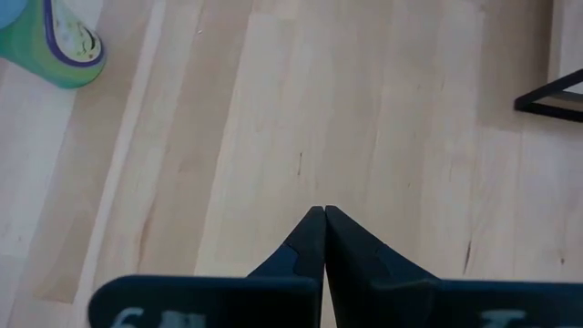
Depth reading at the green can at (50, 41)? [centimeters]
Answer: 22.0
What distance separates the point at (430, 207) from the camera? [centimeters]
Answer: 27.0
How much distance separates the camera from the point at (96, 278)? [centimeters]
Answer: 24.9
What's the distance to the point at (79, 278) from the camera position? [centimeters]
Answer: 24.9
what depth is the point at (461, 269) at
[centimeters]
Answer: 26.2
